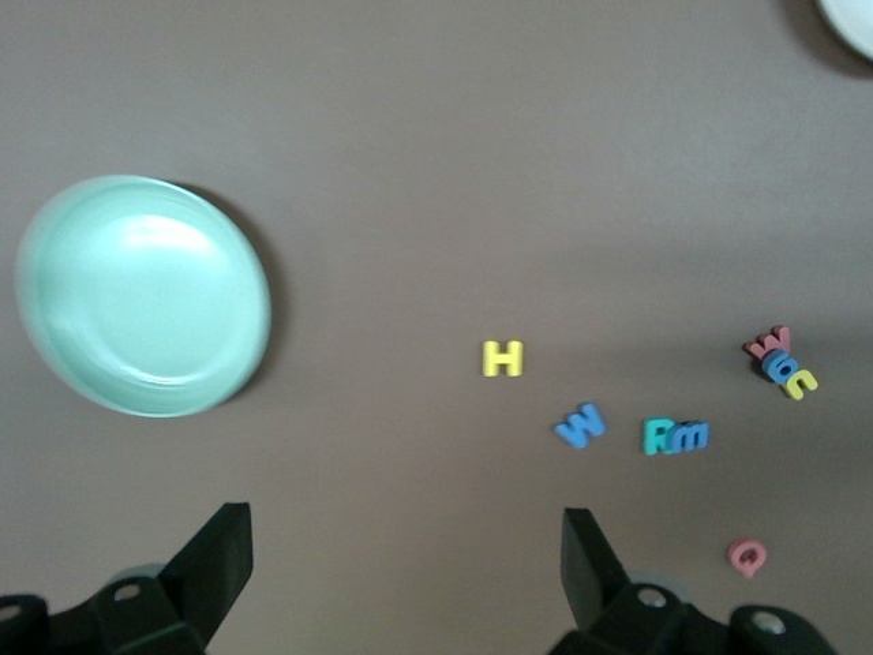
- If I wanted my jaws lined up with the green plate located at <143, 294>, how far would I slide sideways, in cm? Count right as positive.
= -24.3
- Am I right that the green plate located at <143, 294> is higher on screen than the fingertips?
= yes
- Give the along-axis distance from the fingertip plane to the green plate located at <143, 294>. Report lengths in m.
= 0.290
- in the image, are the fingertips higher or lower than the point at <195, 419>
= lower
